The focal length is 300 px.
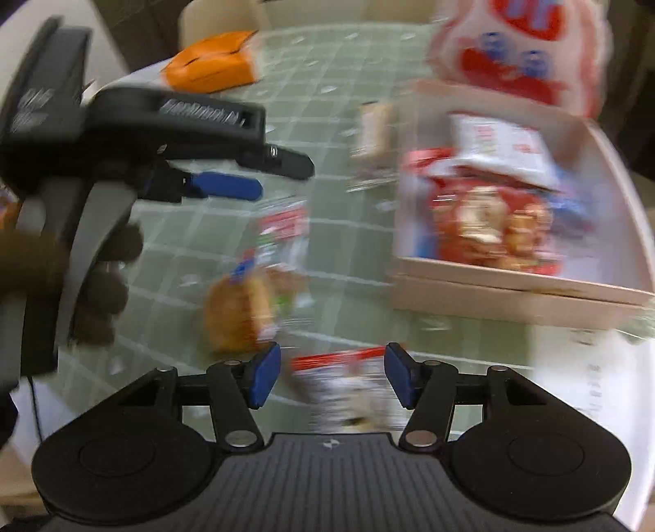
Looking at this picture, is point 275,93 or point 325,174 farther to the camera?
point 275,93

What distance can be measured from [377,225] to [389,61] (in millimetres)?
315

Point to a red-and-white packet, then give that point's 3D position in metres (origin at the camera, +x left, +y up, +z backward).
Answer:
[348, 385], at (-0.010, -0.063, -0.168)

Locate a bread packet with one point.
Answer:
[250, 303]

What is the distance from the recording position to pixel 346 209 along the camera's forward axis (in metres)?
0.238

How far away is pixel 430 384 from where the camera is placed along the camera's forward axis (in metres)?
0.081

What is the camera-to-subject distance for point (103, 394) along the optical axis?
18.5cm

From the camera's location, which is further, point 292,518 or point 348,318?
point 348,318

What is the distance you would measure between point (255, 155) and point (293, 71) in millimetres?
340

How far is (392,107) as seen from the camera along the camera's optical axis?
30.4 centimetres

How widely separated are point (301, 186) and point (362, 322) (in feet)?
0.435

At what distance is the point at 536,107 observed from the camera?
211 mm

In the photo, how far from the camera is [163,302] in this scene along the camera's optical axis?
0.216 m

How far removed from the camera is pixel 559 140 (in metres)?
0.225

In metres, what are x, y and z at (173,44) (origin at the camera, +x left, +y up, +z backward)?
(0.865, 1.277, -1.154)

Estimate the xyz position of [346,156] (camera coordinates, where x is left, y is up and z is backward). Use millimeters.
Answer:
(-14, 111, -268)

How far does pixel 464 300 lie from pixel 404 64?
1.225 ft

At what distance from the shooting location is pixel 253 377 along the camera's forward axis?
0.303ft

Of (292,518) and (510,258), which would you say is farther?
(510,258)
